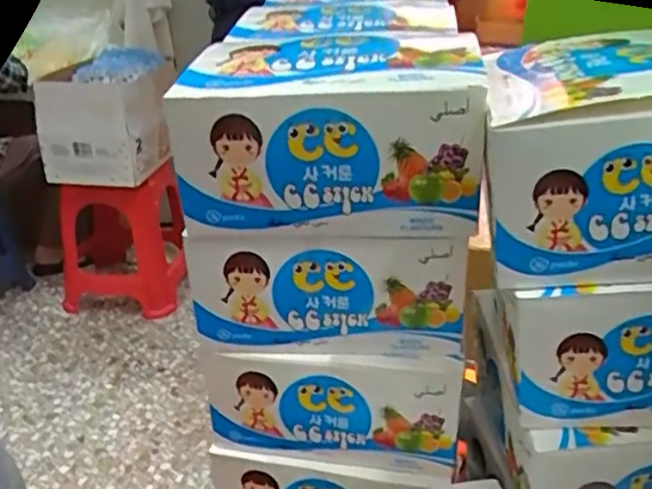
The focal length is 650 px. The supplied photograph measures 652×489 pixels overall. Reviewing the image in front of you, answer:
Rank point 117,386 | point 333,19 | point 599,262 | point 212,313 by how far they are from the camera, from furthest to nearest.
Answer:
point 117,386, point 333,19, point 212,313, point 599,262

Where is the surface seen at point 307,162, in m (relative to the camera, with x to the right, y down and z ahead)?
(-0.008, -0.037, 0.293)

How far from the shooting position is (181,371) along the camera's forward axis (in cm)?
175.4

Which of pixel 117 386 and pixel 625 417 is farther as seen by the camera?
pixel 117 386

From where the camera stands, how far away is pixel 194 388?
5.557ft

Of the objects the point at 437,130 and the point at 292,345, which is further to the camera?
the point at 292,345

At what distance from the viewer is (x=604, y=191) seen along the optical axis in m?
0.253

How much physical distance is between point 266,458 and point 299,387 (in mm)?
58

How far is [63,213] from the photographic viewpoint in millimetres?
2056

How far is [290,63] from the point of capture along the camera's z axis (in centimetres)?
31.4

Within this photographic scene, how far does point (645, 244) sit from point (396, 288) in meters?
0.115

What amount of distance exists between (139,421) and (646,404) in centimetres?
147.7

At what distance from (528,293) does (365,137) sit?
97 mm

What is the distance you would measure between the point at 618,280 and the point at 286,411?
18.8 centimetres

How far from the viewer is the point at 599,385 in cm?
28.1

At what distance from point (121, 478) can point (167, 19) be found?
1585 mm

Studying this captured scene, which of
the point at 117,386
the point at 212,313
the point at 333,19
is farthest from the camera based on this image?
the point at 117,386

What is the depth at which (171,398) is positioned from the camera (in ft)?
5.448

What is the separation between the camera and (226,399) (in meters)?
0.365

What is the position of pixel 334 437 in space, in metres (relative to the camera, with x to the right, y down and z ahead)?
(0.005, 0.108, 0.361)

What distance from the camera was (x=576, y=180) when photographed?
249 mm

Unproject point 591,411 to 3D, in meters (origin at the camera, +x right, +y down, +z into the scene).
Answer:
(0.118, 0.075, 0.288)

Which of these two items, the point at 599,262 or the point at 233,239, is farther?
the point at 233,239
